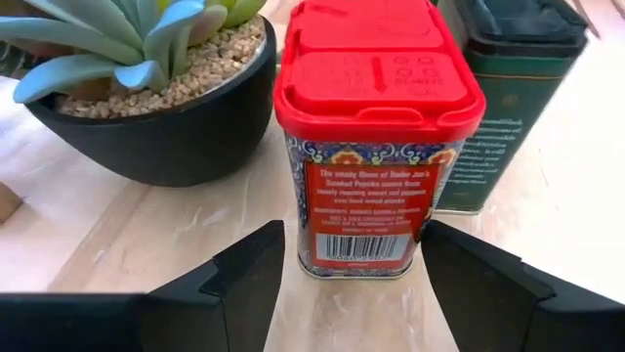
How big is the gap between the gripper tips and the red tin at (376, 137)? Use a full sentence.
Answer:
The gap between the jaw tips and the red tin at (376, 137) is about 0.049 meters.
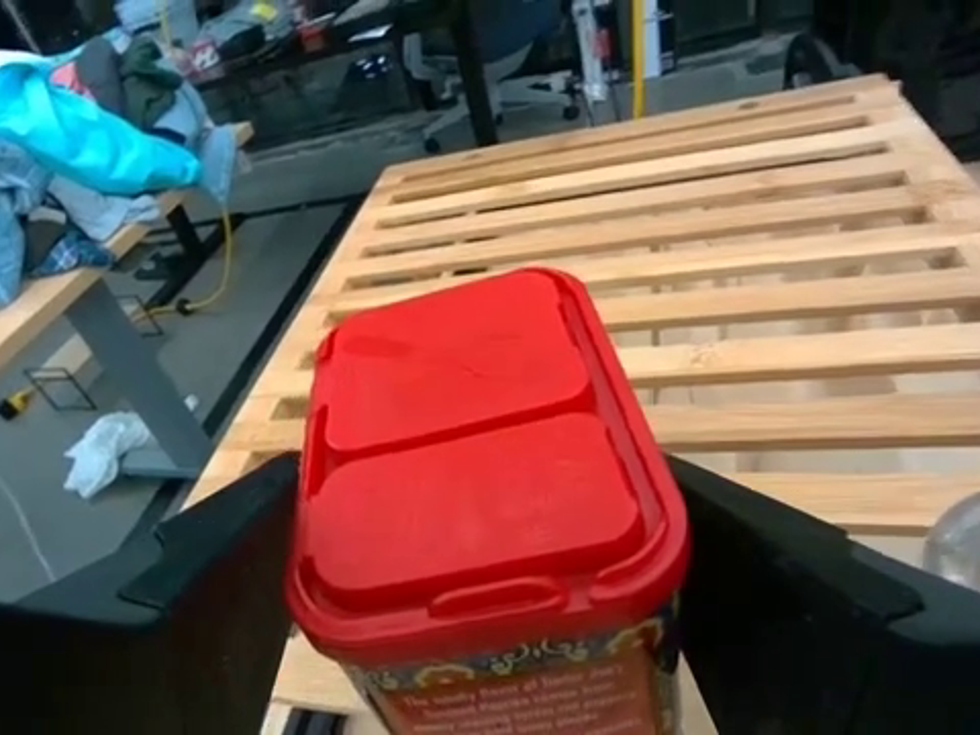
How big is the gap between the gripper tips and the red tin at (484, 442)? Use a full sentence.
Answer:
The gap between the jaw tips and the red tin is about 0.022 meters.
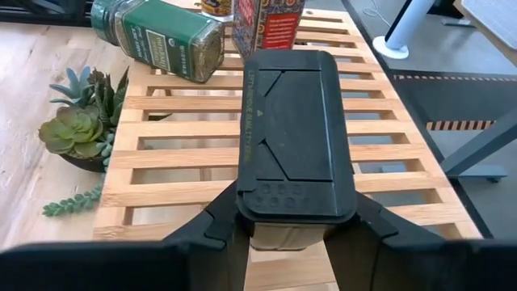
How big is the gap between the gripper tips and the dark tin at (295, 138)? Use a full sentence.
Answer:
The gap between the jaw tips and the dark tin at (295, 138) is about 0.042 meters.
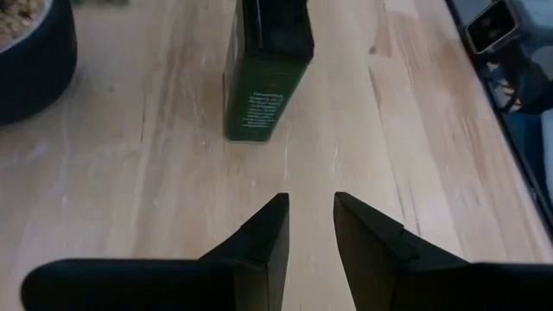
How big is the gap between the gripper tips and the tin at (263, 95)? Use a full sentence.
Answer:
The gap between the jaw tips and the tin at (263, 95) is about 0.068 meters.
